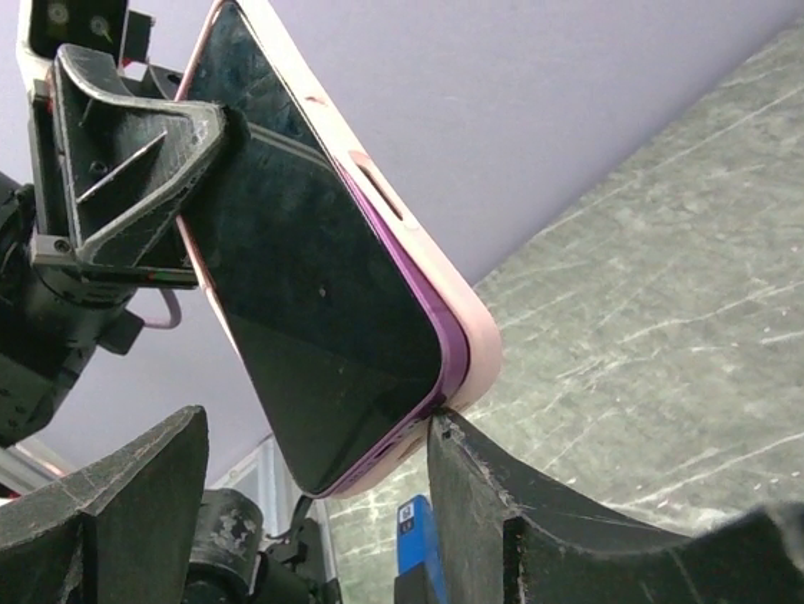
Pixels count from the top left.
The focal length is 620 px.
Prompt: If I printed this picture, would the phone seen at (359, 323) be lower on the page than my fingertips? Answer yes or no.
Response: no

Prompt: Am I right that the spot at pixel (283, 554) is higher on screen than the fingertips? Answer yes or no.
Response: no

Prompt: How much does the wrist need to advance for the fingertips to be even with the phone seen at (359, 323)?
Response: 1.9 centimetres

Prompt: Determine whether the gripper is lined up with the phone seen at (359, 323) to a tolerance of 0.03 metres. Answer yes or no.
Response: yes

